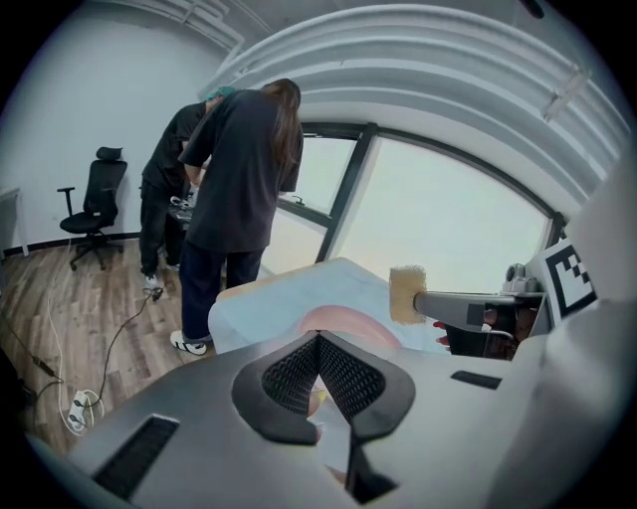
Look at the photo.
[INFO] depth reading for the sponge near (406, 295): 0.16 meters
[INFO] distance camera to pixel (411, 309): 0.16 meters
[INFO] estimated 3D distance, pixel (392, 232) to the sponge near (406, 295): 1.01 meters
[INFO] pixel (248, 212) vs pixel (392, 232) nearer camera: pixel (248, 212)
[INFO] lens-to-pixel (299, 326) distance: 0.25 meters
